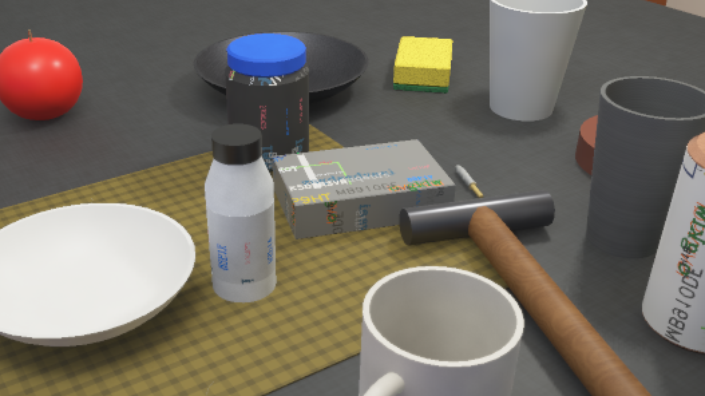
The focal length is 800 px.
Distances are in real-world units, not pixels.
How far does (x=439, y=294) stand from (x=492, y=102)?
1.343 ft

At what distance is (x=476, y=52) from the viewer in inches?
36.48

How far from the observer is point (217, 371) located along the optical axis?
0.456 m

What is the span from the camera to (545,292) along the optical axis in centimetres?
49.2

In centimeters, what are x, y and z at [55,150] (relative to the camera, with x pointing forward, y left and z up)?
(69.3, 26.4, 4.2)

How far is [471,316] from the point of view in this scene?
40.8 cm

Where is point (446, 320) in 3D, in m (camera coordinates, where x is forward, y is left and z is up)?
(0.416, -0.049, -0.064)

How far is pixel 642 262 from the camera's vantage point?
1.869 feet

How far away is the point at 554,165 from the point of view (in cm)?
69.3

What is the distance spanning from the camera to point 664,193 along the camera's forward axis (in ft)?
1.776

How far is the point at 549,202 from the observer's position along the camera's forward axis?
1.931ft

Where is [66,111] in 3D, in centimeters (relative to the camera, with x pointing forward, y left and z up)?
(74.2, 27.1, 8.2)

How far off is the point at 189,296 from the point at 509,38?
387mm

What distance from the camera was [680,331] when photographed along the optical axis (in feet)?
1.585
